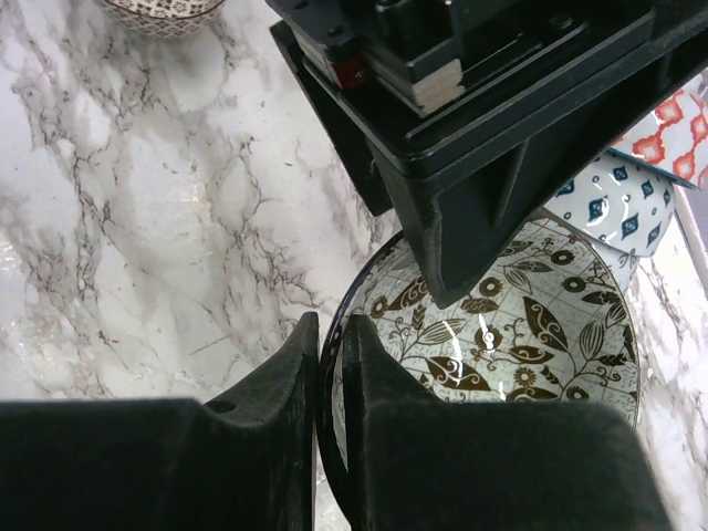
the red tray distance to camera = no red tray in this image
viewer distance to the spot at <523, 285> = 18.3cm
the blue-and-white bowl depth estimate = 24.5cm
